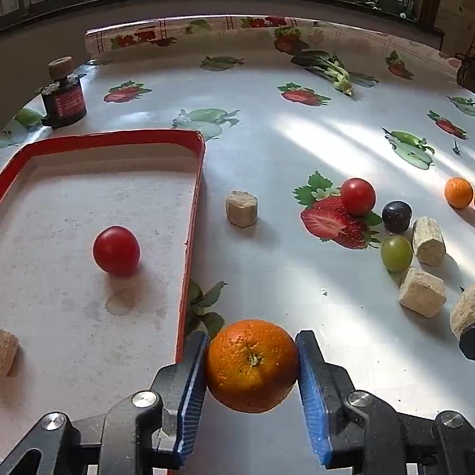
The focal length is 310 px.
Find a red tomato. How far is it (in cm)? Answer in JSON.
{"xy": [359, 197], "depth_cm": 24.4}
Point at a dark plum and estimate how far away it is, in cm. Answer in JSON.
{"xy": [396, 216], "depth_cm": 24.1}
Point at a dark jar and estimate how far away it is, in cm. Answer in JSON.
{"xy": [63, 92], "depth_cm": 30.9}
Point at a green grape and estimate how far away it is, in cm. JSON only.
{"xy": [396, 254], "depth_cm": 21.2}
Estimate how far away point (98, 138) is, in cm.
27.0
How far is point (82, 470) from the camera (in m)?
0.064
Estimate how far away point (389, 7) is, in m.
0.968
